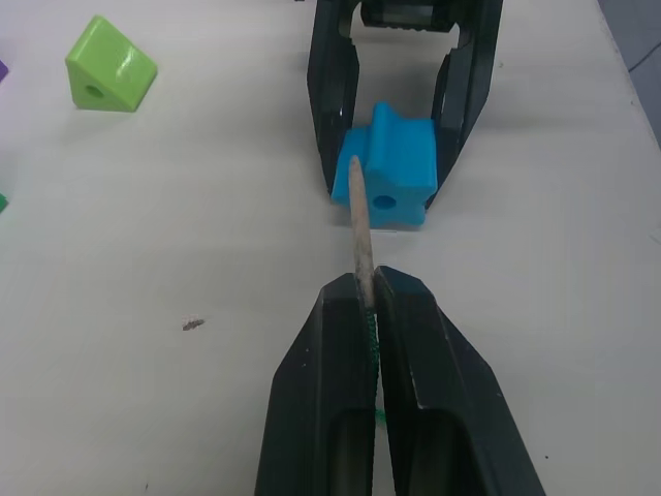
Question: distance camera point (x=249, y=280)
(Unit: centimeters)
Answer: 13.6 cm.

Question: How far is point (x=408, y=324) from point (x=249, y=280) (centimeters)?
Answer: 7.7 cm.

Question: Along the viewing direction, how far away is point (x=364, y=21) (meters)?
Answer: 0.159 m.

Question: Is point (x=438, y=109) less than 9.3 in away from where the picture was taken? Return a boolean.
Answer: True

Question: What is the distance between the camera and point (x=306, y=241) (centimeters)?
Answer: 14.2 cm.

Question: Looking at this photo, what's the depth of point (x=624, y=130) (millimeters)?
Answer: 155 mm.

